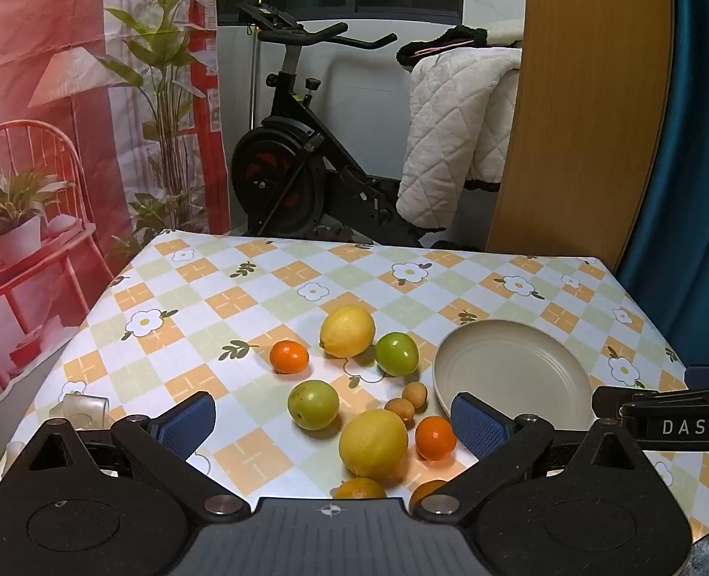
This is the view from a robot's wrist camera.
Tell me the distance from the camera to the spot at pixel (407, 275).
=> 55.6 cm
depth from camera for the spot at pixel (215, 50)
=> 90.5 cm
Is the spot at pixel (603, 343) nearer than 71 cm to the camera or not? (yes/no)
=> yes
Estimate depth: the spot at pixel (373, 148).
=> 144.1 cm
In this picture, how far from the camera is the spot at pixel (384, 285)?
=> 53.3 cm
